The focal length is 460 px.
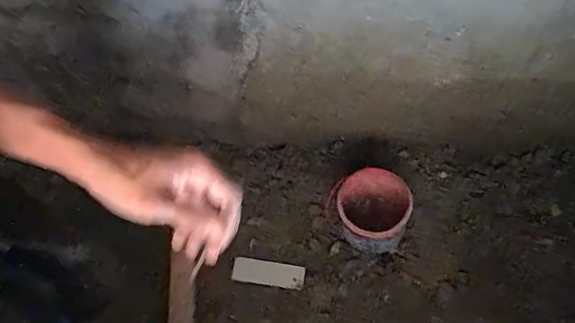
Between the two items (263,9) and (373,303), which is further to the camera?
(373,303)

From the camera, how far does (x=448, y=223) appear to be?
1.37m

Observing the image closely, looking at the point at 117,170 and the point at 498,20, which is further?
the point at 498,20

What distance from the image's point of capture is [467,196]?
4.425 ft

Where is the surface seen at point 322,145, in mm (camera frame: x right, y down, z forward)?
(104, -48, 1377)

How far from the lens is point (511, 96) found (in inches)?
45.40

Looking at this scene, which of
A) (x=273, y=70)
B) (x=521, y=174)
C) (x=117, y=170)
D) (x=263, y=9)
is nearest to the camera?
(x=117, y=170)

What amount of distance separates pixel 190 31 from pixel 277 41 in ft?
0.64

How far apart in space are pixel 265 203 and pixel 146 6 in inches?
24.28

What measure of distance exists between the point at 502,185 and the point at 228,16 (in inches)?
34.57

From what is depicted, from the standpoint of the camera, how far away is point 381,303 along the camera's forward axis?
1227 millimetres

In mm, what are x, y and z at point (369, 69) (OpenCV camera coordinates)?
(203, -229, 1153)

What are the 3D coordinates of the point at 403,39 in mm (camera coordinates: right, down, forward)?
(272, -285, 1083)

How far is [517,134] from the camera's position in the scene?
121.0 cm

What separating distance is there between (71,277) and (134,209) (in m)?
0.17

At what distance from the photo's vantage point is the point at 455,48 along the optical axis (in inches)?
42.88

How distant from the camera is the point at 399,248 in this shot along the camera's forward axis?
1238 millimetres

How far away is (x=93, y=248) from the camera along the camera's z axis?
51.5 cm

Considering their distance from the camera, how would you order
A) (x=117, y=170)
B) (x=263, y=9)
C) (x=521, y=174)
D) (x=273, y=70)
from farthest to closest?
(x=521, y=174) → (x=273, y=70) → (x=263, y=9) → (x=117, y=170)

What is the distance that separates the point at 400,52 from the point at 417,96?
15.4cm

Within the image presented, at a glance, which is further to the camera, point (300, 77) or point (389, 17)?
point (300, 77)

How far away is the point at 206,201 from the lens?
1.332 ft

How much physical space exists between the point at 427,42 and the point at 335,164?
442 millimetres
